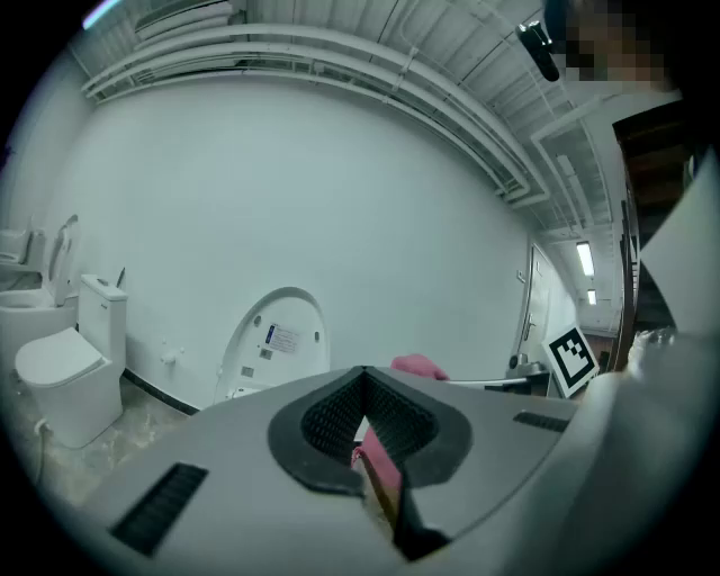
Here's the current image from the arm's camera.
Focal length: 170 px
Operator: How far away does the spot at pixel [233, 314] sit from the point where this was shot, in cm? Reply in plain English.
Robot: The distance from the camera to the spot at pixel [233, 314] is 75.9 centimeters.
Operator: How far away does the spot at pixel [423, 262] sit from the point where this was shot, in cm? Reply in plain English.
Robot: The distance from the camera to the spot at pixel [423, 262] is 108.9 centimeters.
Operator: How far away does the spot at pixel [503, 388] sit from the point where this was shot, in cm? Reply in plain English.
Robot: The distance from the camera to the spot at pixel [503, 388] is 12.4 centimeters.
Operator: How far away does the spot at pixel [205, 306] sit from the point where this was shot, in cm? Reply in plain English.
Robot: The distance from the camera to the spot at pixel [205, 306] is 71.2 centimeters.
